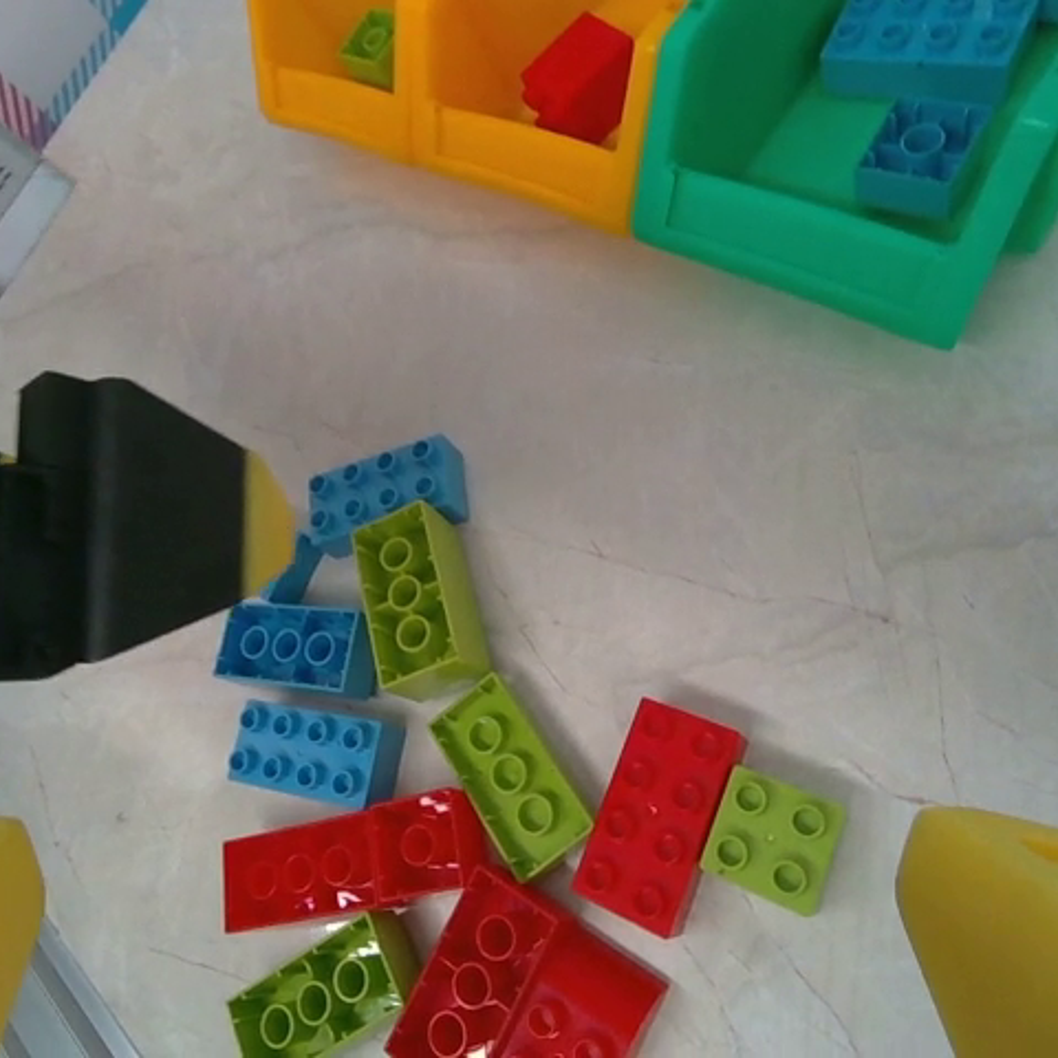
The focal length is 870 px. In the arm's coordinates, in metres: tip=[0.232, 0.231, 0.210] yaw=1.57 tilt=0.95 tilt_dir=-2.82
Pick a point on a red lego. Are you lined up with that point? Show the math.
Red lego: pixel (646, 843)
Where the gripper would land if lowered straight down: (736, 898)
Gap right in the image: about -0.021 m
Gap up in the image: about 0.016 m
Image right, in the arm's axes = (cos(yaw), sin(yaw)) = (cos(1.57), sin(1.57)) = (0.001, 1.000)
Image up, in the arm's axes = (-sin(yaw), cos(yaw)) = (-1.000, 0.001)
Move = gap right * image right + gap up * image up = -0.021 * (0.001, 1.000) + 0.016 * (-1.000, 0.001) = (-0.016, -0.021) m
New position = tip + move = (0.232, 0.231) + (-0.016, -0.021) = (0.216, 0.210) m
Distance to move = sqrt((-0.016)^2 + (-0.021)^2) = 0.026 m
Lined up (within 0.02 m)? 0.026 >= 0.02, so no
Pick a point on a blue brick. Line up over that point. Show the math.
Blue brick: pixel (366, 490)
Where the gripper would land if lowered straight down: (736, 898)
Gap right in the image: about -0.121 m
Gap up in the image: about 0.155 m
Image right, in the arm's axes = (cos(yaw), sin(yaw)) = (cos(1.57), sin(1.57)) = (0.001, 1.000)
Image up, in the arm's axes = (-sin(yaw), cos(yaw)) = (-1.000, 0.001)
Move = gap right * image right + gap up * image up = -0.121 * (0.001, 1.000) + 0.155 * (-1.000, 0.001) = (-0.155, -0.121) m
New position = tip + move = (0.232, 0.231) + (-0.155, -0.121) = (0.077, 0.110) m
Distance to move = sqrt((-0.155)^2 + (-0.121)^2) = 0.197 m
Already lined up (within 0.02 m)? 0.197 >= 0.02, so no
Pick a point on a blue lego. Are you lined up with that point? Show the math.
Blue lego: pixel (926, 49)
Where the gripper would land if lowered straight down: (736, 898)
Gap right in the image: about 0.109 m
Gap up in the image: about 0.275 m
Image right, in the arm's axes = (cos(yaw), sin(yaw)) = (cos(1.57), sin(1.57)) = (0.001, 1.000)
Image up, in the arm's axes = (-sin(yaw), cos(yaw)) = (-1.000, 0.001)
Move = gap right * image right + gap up * image up = 0.109 * (0.001, 1.000) + 0.275 * (-1.000, 0.001) = (-0.275, 0.109) m
New position = tip + move = (0.232, 0.231) + (-0.275, 0.109) = (-0.043, 0.340) m
Distance to move = sqrt((-0.275)^2 + 0.109^2) = 0.296 m
Lined up (within 0.02 m)? 0.296 >= 0.02, so no
